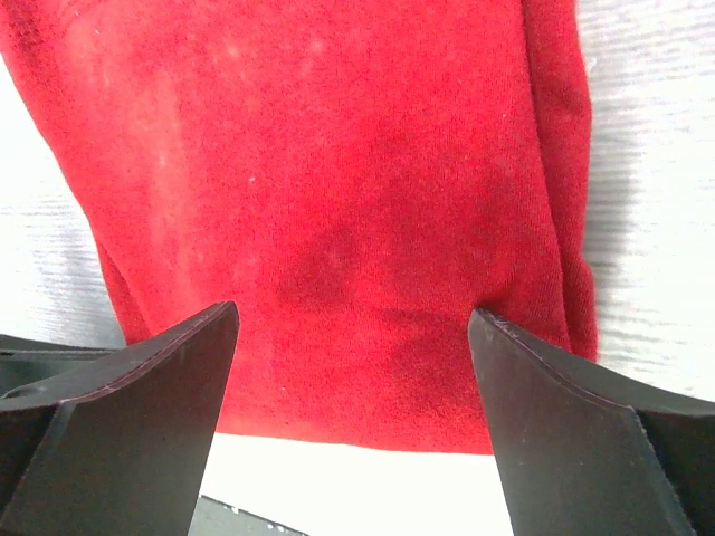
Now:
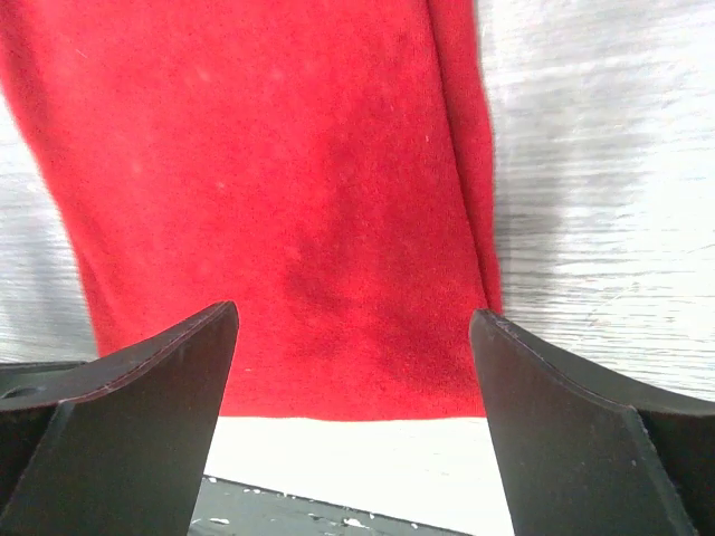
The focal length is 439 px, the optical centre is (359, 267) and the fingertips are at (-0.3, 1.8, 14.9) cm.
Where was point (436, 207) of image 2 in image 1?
[511, 204]
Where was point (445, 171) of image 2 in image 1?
[524, 157]
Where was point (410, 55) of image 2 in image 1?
[485, 14]
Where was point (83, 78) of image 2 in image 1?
[100, 60]
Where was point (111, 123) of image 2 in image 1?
[132, 110]
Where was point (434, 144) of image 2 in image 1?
[511, 123]
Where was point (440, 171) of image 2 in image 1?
[518, 158]
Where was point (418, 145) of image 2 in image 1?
[491, 126]
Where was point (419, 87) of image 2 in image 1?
[496, 53]
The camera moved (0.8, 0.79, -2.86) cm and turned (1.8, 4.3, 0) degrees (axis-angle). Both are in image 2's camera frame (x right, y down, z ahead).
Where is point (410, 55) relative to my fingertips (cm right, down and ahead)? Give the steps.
In image 1: (485, 14)
Lens distortion: small
With the camera's turn undone = (485, 14) rotated by (-1.8, -4.3, 0) degrees = (448, 36)
Shift in x = 448 - 410 = 38 px
Pixels from centre = 448 - 359 = 89 px
Depth = (focal length × move right - pixels from centre × move ahead) / shift = (439 × 0.8 - 89 × (-2.86)) / 38 = (351.2 - (-254.54)) / 38 = 605.74 / 38 = 15.9 cm
Right of the camera = (x - centre x) × depth / focal length = (410 - 359) × 15.9 / 439 = 1.8 cm
Down from the camera = (y - centre y) × depth / focal length = (55 - 267) × 15.9 / 439 = -7.7 cm
From the fingertips = (right, down, depth) - fingertips = (1.8, -7.7, 15.9) - (-0.3, 1.8, 14.9) = (2.1, -9.5, 1.0) cm
Is that point where the fingertips would close? no
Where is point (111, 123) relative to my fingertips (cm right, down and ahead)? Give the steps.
In image 1: (132, 110)
Lens distortion: small
With the camera's turn undone = (132, 110) rotated by (-1.8, -4.3, 0) degrees = (91, 119)
Shift in x = 91 - 111 = -20 px
Pixels from centre = 91 - 359 = -268 px
Depth = (focal length × move right - pixels from centre × move ahead) / shift = (439 × 0.8 - (-268) × (-2.86)) / (-20) = (351.2 - 766.48) / (-20) = -415.28 / (-20) = 20.8 cm
Right of the camera ≈ -11.9 cm
Down from the camera ≈ -6.9 cm
From the fingertips = (right, down, depth) - fingertips = (-11.9, -6.9, 20.8) - (-0.3, 1.8, 14.9) = (-11.6, -8.7, 5.9) cm
Is that point where the fingertips would close? no
